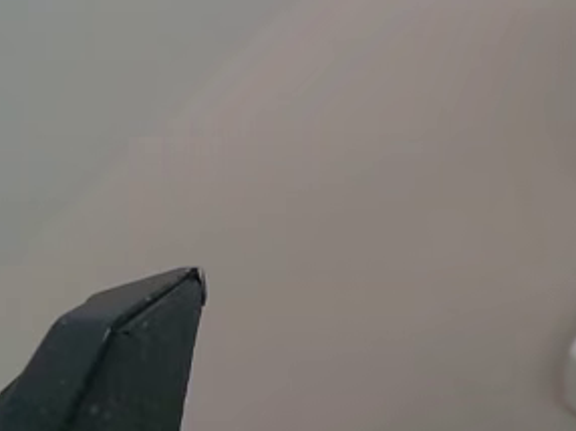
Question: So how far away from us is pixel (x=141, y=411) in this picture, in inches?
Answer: 3.2

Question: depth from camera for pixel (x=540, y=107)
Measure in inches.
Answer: 12.2

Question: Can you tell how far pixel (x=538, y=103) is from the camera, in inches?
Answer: 12.3

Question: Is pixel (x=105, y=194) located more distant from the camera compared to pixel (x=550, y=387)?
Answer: Yes.

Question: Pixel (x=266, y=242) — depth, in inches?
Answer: 12.0

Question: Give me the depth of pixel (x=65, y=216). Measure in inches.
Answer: 13.7

